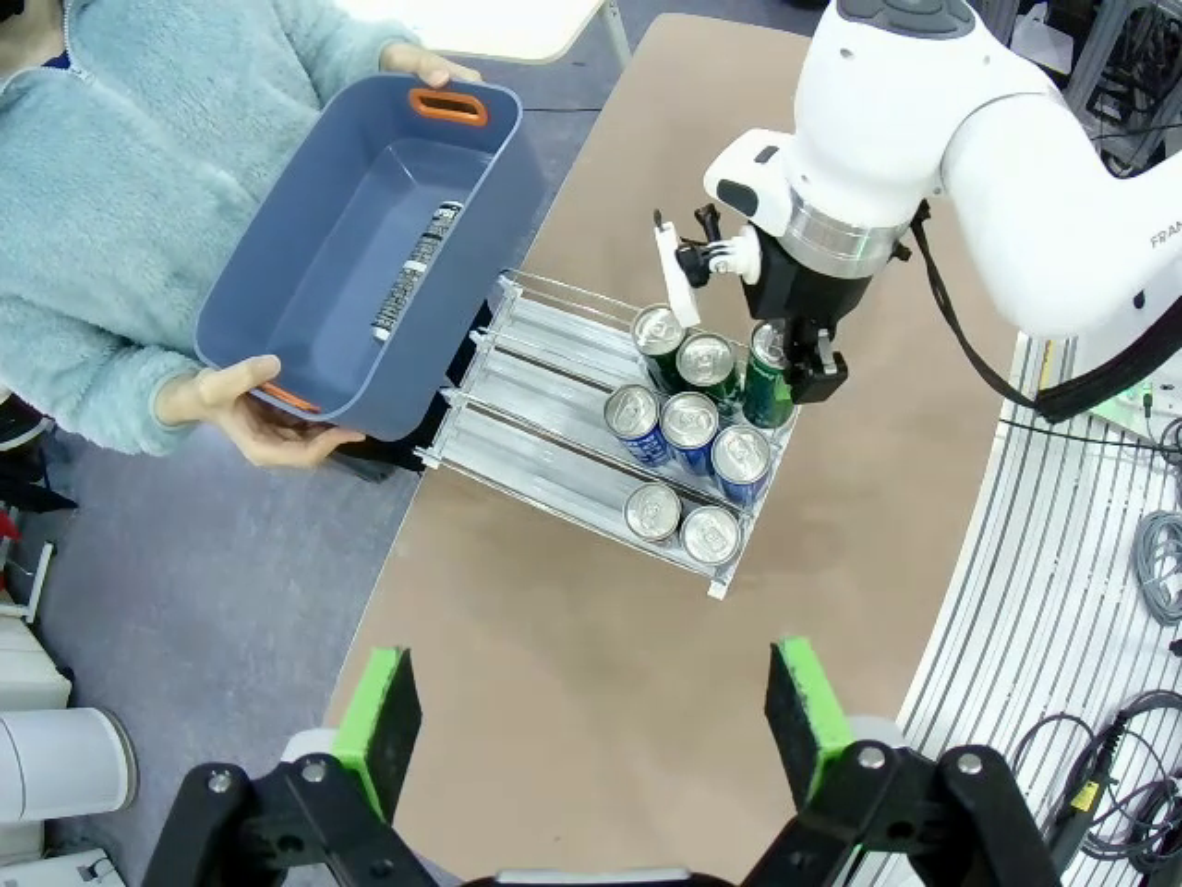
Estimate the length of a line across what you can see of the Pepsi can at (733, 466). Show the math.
Physical size ~ 4.6 cm
Opposite edges: (715, 466), (769, 466)
Apparent size = 769 - 715 = 54 px
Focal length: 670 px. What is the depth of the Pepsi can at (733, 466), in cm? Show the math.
Distance = focal length * physical size / apparent size = 670 * 4.6 / 54 = 57.1 cm
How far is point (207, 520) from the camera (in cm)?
191.9
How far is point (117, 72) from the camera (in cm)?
41.4
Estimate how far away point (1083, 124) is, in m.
1.399
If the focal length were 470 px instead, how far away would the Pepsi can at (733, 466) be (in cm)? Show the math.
Distance = focal length * physical size / apparent size = 470 * 4.6 / 54 = 40.0 cm
